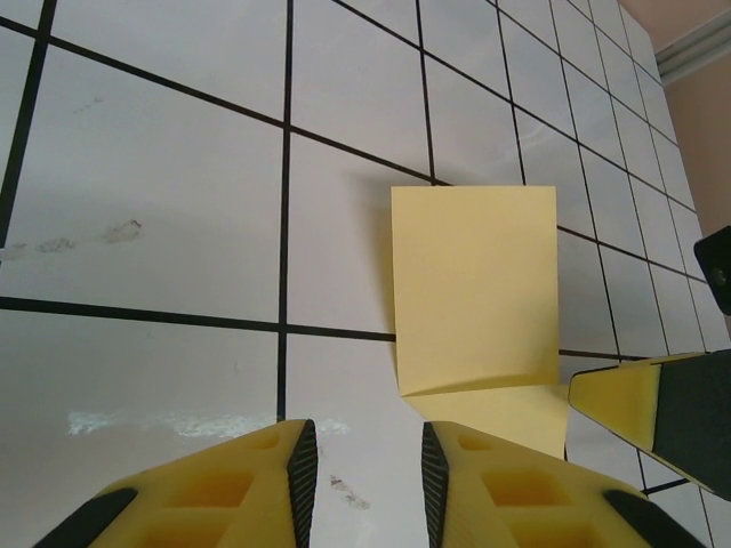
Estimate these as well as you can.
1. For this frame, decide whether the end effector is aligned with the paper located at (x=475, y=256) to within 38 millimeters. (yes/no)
no
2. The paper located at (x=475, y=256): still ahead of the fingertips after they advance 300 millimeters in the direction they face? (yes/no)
no
